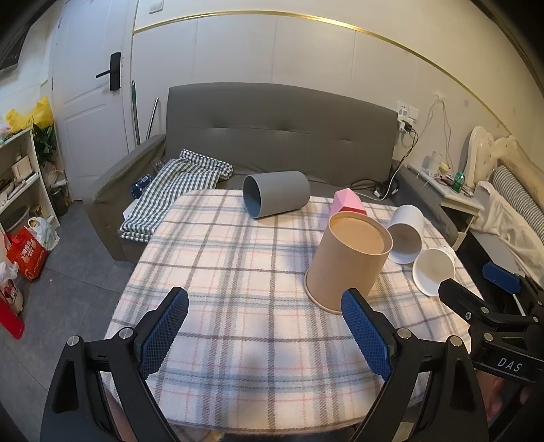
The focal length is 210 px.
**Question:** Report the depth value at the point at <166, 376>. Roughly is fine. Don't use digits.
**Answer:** one hundred forty-three millimetres

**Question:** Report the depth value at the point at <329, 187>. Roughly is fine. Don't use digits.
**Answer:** nine hundred forty-two millimetres

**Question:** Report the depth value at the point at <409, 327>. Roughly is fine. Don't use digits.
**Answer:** one hundred ninety-six millimetres

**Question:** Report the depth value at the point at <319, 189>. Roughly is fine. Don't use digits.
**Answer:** nine hundred sixteen millimetres

